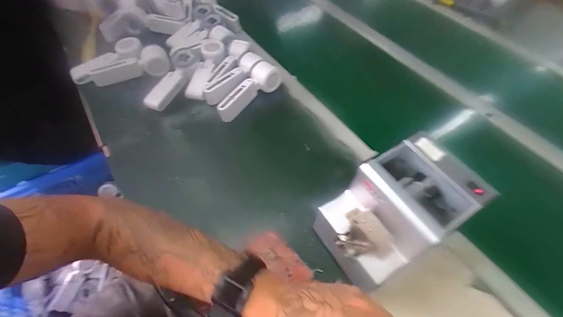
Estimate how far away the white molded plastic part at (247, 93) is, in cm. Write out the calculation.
Edges: (276, 67), (222, 120)
Actual size ~ 16.3 cm
Size in the image = sqrt((276 - 222)**2 + (120 - 67)**2) = 76 px
Focal length ~ 270 px
Depth = focal length * actual size / size in the image = 270 * 16.3 / 76 = 57.9 cm
